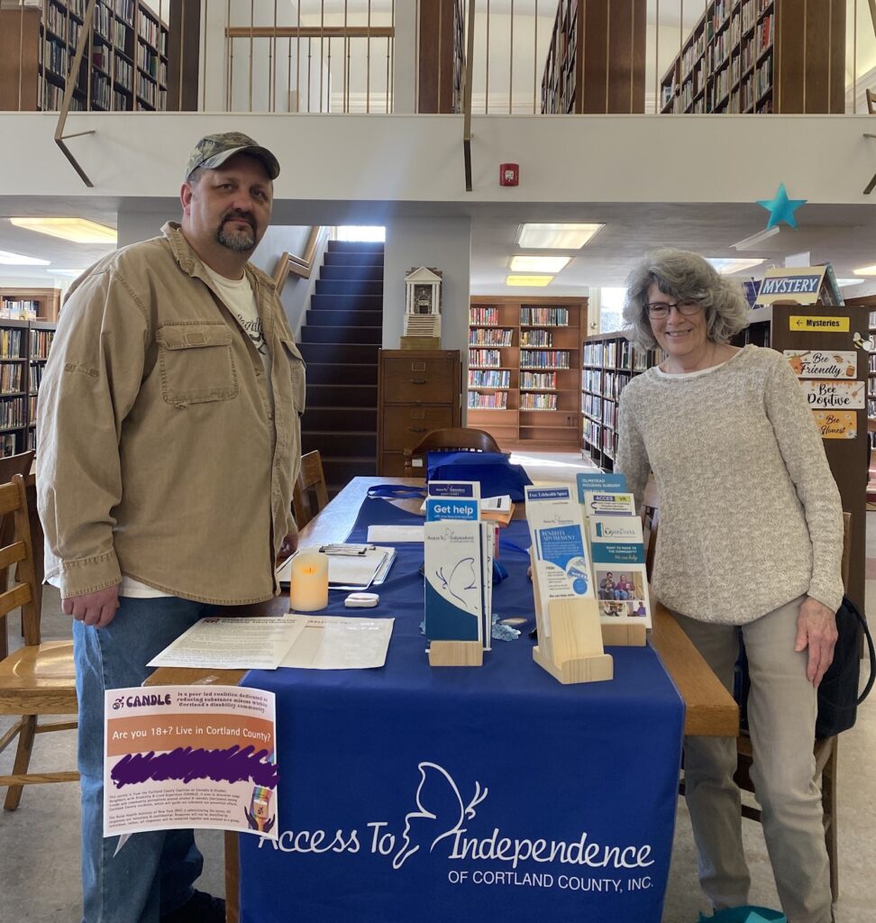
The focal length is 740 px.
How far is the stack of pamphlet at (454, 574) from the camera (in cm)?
117.0
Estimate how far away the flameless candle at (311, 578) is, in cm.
142.7
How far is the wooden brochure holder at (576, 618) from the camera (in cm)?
111.3
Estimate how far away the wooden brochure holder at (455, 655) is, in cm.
115.3
